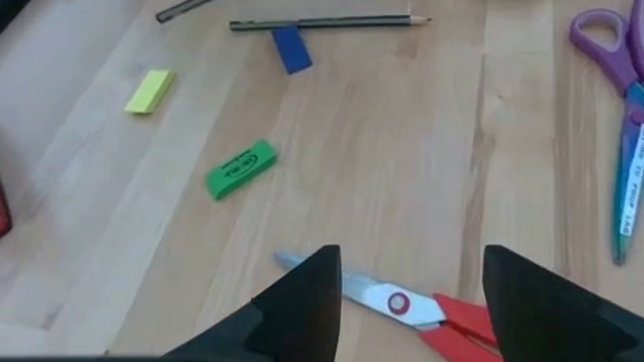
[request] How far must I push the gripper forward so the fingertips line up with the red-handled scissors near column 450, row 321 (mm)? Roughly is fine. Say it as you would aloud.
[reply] eighty-two millimetres
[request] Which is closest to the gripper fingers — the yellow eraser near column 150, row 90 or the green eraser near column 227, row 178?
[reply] the green eraser
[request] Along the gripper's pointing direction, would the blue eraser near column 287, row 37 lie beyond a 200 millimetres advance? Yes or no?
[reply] yes
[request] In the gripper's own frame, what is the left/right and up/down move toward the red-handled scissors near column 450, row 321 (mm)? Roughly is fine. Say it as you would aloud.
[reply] twenty-six millimetres to the right and seventy-seven millimetres down
